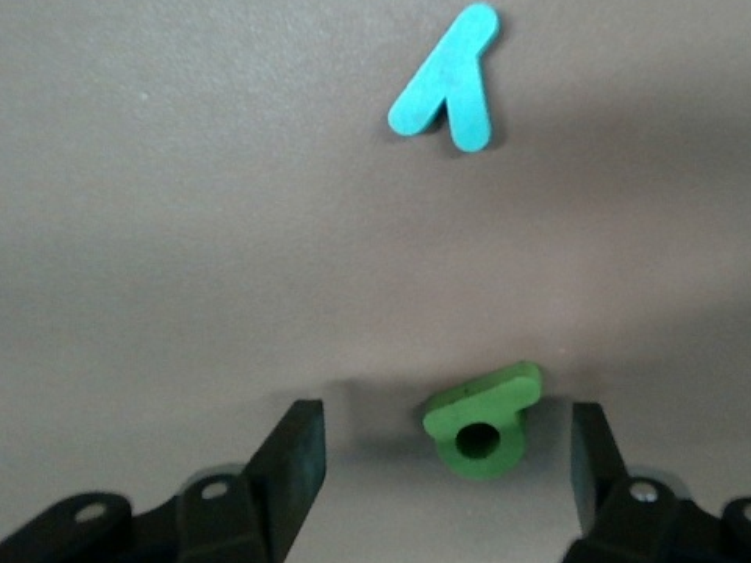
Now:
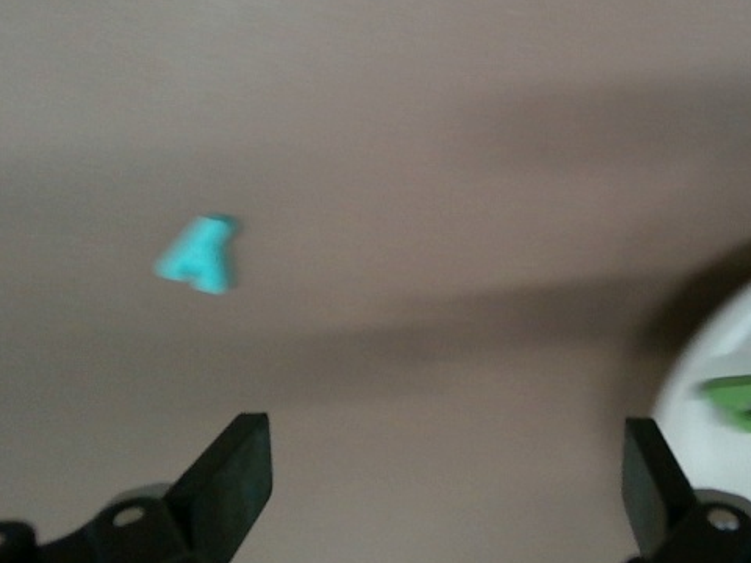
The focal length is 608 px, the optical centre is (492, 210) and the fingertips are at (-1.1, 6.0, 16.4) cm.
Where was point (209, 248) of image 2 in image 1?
[471, 63]
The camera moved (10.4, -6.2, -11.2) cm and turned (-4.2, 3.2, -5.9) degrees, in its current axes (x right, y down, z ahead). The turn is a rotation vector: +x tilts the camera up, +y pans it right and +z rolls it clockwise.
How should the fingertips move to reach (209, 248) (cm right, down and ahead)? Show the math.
Match in image 1: (471, 63)
Lens distortion: small
With the camera's turn undone = (471, 63) rotated by (4.2, -3.2, 5.9) degrees = (454, 11)
Disparity in x = 454 - 209 = 245 px
Pixels from centre = 454 - 492 = -38 px
Depth = (focal length * move right - pixels from centre * move ahead) / disparity = (608 * 10.4 - (-38) * (-11.2)) / 245 = (6323.2 - 425.6) / 245 = 5897.6 / 245 = 24.1 cm
Right of the camera = (x - centre x) * depth / focal length = (209 - 492) * 24.1 / 608 = -11.2 cm
Down from the camera = (y - centre y) * depth / focal length = (248 - 210) * 24.1 / 608 = 1.5 cm
From the fingertips = (right, down, depth) - fingertips = (-11.2, 1.5, 24.1) - (-1.1, 6.0, 16.4) = (-10.1, -4.5, 7.7) cm
Is that point where the fingertips would close? no
